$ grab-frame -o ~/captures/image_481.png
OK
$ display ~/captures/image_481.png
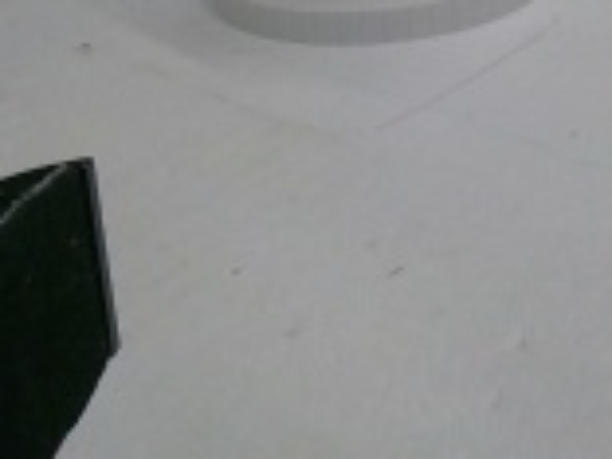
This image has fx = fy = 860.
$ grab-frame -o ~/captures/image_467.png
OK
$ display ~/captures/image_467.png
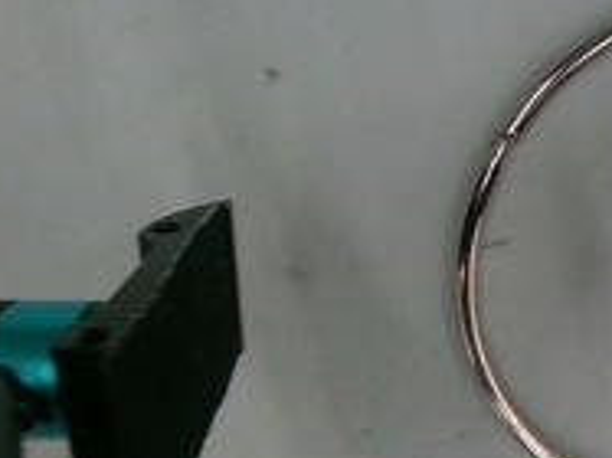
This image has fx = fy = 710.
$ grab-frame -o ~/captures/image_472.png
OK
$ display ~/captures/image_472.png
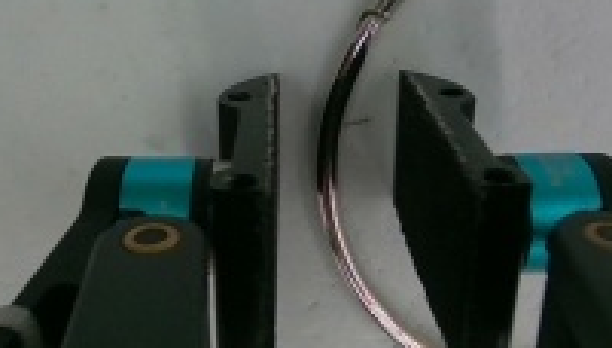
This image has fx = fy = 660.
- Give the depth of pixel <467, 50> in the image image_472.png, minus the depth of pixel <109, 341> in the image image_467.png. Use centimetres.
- 3.9 cm.
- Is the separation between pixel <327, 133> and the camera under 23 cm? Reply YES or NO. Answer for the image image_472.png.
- YES.
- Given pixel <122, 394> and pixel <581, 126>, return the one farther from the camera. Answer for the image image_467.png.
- Pixel <581, 126>.
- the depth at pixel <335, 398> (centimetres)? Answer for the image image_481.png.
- Roughly 19.6 cm.
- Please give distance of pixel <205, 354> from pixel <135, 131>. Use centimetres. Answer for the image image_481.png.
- Roughly 12.8 cm.
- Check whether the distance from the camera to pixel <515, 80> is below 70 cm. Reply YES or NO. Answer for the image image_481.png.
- YES.
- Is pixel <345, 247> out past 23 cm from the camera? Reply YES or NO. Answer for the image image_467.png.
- NO.
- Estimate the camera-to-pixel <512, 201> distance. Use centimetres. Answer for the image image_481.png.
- Roughly 24.6 cm.
